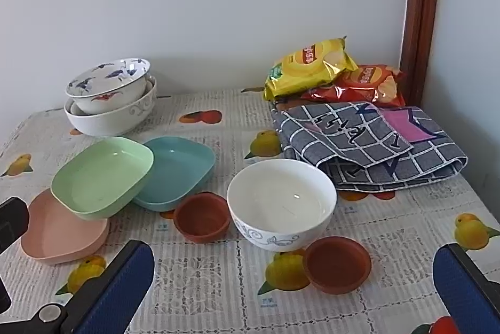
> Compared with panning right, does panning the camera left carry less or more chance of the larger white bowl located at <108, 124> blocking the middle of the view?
more
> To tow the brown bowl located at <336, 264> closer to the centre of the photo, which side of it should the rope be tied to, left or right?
left
